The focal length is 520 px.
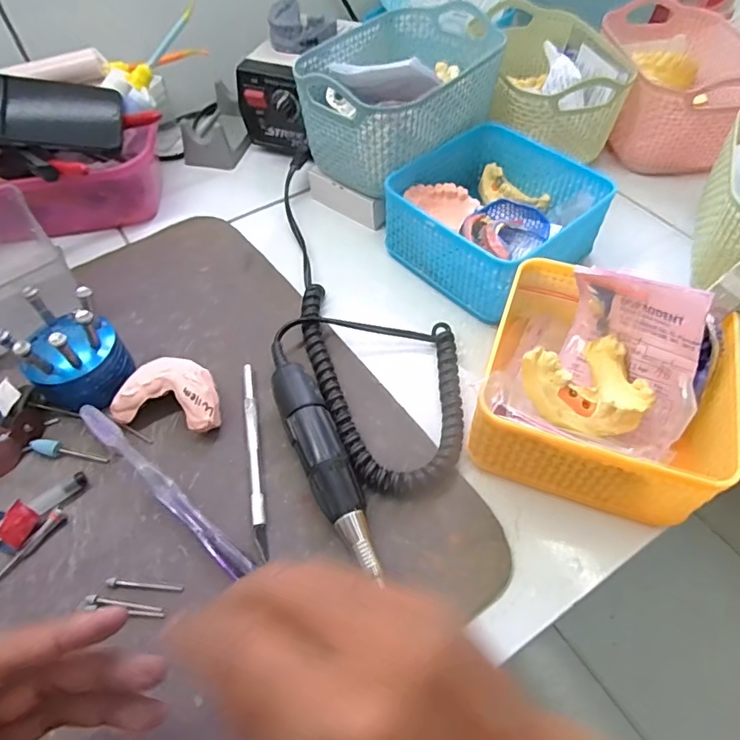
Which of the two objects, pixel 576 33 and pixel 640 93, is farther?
pixel 576 33

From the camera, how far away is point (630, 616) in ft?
3.24

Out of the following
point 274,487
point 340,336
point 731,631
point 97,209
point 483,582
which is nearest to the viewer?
point 483,582

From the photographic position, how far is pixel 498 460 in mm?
303

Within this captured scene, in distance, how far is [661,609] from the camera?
98.8 cm

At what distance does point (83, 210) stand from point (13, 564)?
11.28 inches

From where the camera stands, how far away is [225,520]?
11.88 inches

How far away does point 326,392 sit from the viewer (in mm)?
343

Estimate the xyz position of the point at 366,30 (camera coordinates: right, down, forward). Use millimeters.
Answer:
(-3, -294, 451)

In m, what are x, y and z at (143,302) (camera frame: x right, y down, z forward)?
(-0.178, -0.053, 0.410)

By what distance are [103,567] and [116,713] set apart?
0.10 meters

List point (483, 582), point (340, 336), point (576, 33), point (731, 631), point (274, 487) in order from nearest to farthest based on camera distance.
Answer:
1. point (483, 582)
2. point (274, 487)
3. point (340, 336)
4. point (576, 33)
5. point (731, 631)

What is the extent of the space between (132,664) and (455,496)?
182 mm

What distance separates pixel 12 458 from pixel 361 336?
0.787 feet

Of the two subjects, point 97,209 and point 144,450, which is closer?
point 144,450

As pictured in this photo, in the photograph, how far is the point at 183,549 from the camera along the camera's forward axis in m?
0.30

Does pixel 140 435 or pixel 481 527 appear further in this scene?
pixel 140 435

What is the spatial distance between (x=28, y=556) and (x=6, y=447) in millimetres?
75

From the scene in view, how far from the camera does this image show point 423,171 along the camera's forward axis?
42.6cm

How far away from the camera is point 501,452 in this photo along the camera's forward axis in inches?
11.63

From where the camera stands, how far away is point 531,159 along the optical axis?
16.91 inches

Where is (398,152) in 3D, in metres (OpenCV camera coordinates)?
(0.022, -0.164, 0.393)

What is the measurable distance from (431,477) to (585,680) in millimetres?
892
